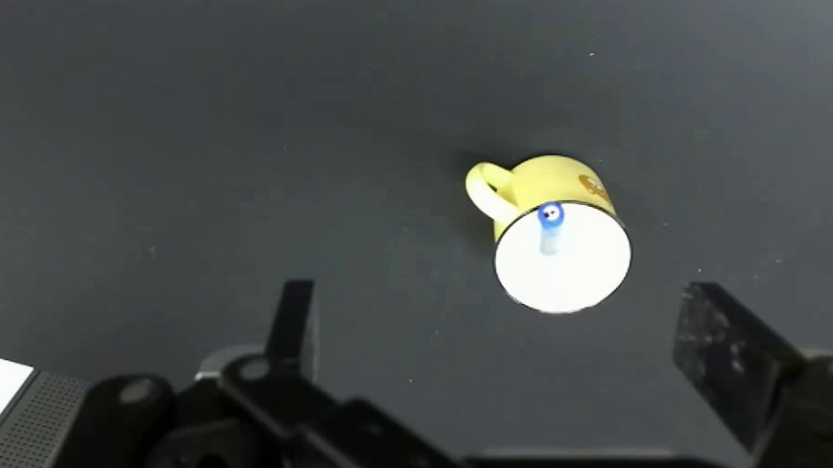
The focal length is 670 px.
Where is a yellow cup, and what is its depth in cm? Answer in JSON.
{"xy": [557, 281], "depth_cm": 47.7}
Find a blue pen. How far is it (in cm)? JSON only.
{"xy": [549, 211], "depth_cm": 43.2}
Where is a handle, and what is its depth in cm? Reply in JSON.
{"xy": [487, 176], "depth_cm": 51.0}
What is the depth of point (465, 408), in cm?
68.1
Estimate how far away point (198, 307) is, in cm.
64.4
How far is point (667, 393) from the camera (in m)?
0.642
